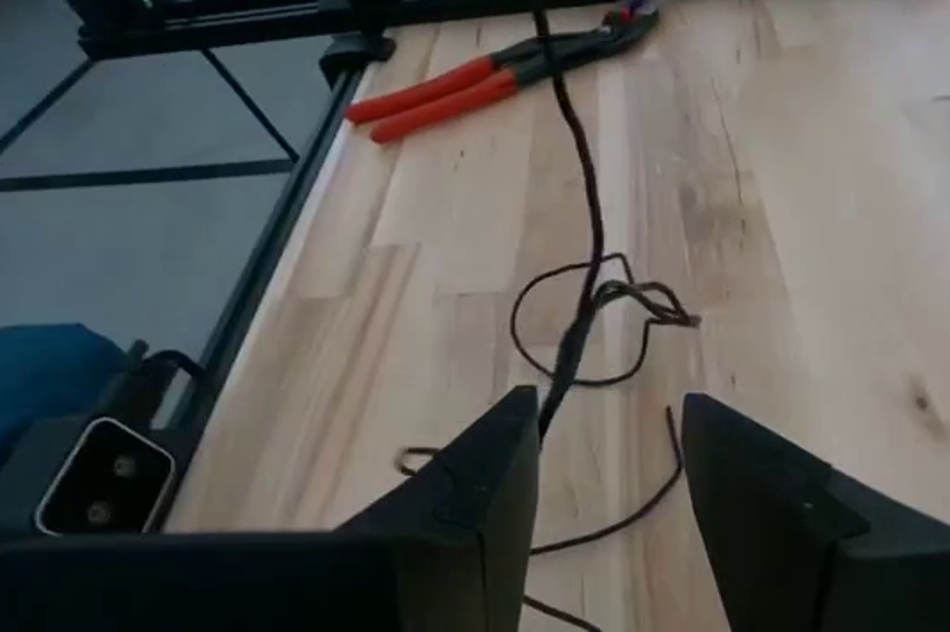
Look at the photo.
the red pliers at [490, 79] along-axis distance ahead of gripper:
33.8 cm
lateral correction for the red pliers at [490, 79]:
left
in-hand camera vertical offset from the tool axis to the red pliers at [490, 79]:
up 7.0 cm
